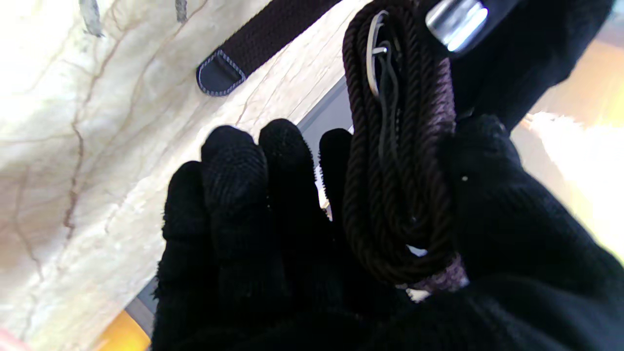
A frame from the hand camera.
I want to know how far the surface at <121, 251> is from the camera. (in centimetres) 28.4
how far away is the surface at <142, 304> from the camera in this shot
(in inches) 14.8
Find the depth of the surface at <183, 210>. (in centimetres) 8.6
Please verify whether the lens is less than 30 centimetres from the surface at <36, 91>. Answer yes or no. yes
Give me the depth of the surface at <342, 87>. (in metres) 0.562
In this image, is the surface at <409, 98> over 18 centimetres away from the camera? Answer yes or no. no
